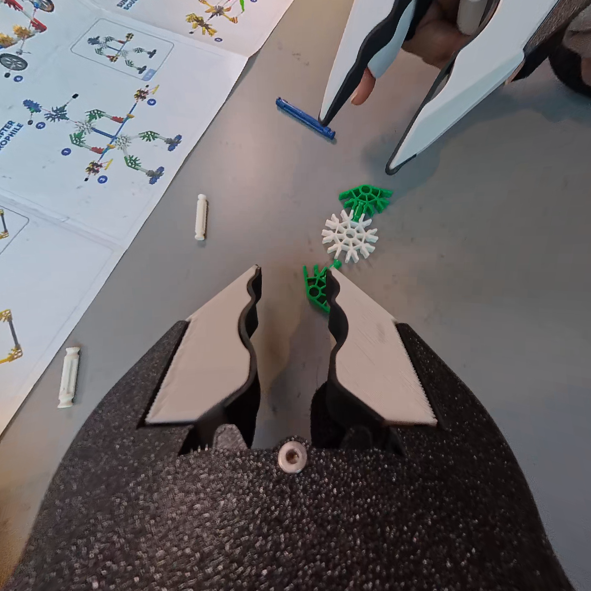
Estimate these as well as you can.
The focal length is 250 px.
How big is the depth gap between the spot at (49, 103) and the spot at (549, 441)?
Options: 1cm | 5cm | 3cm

5cm

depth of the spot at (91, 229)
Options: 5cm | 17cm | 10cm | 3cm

17cm

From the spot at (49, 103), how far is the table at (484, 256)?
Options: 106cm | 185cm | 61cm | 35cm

35cm

